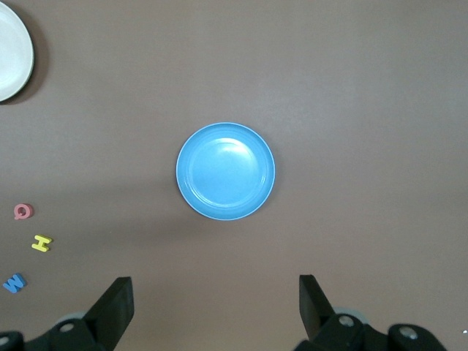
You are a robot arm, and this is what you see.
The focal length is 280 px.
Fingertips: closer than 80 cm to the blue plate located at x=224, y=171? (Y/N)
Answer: Y.
